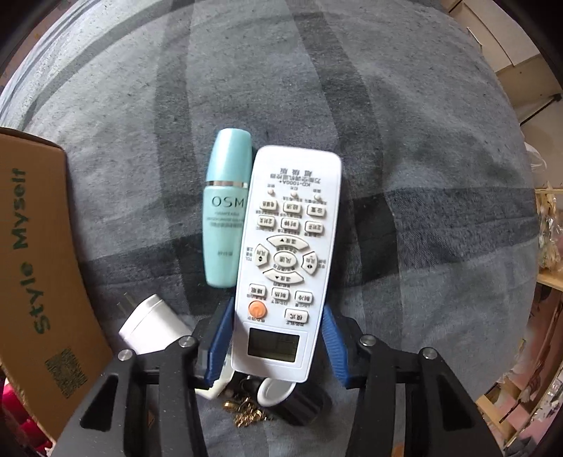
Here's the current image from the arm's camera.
**What would you say the width of the white remote control is, in millimetres?**
I'd estimate 45 mm.

**the depth at the white remote control, in millimetres?**
Roughly 106 mm.

**Quick one: depth of the teal bottle, in millimetres?**
The depth is 108 mm.

**How far from the camera would you say the white plug is, in millimetres?**
It's about 118 mm away.

